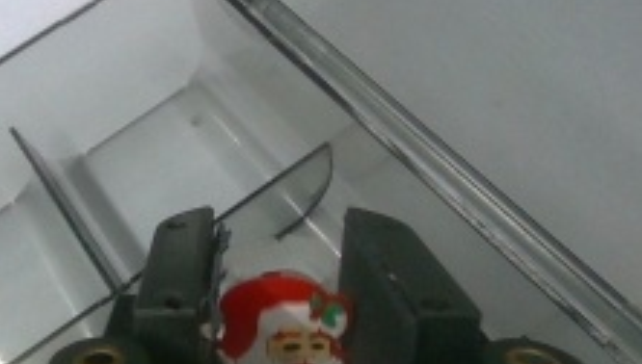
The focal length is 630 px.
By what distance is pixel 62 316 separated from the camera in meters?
0.153

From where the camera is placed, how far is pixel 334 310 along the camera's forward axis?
3.40 inches

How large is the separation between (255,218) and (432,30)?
0.279 feet

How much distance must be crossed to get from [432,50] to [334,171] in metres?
0.058

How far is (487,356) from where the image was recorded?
72 mm

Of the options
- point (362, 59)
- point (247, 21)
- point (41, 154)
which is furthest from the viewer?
point (362, 59)

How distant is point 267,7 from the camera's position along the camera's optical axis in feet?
0.491

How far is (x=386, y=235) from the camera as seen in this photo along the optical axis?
9.3 centimetres

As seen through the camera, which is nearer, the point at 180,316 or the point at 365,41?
the point at 180,316

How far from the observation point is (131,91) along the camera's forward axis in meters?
0.176

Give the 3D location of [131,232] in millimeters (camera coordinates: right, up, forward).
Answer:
(-51, -14, 165)

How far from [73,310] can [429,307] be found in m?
0.112

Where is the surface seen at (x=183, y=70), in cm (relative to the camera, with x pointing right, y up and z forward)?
(-4.1, 3.3, 18.5)

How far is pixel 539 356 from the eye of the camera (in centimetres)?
7.3

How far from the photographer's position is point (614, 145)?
17.2 centimetres

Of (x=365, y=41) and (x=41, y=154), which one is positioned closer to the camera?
(x=41, y=154)

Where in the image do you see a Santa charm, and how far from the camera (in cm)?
[287, 342], 8.5 cm

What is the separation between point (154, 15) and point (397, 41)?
72mm
